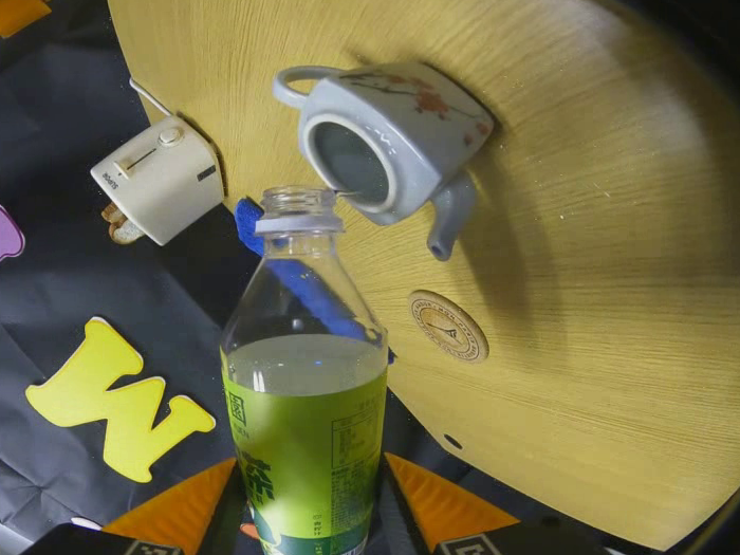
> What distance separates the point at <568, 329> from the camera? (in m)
0.221 metres
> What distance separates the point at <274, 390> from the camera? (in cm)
8.8 centimetres
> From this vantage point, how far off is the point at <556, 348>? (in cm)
24.3 centimetres
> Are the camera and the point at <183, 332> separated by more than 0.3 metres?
Yes
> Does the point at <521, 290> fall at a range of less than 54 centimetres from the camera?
Yes
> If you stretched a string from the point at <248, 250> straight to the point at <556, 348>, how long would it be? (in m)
0.508 metres
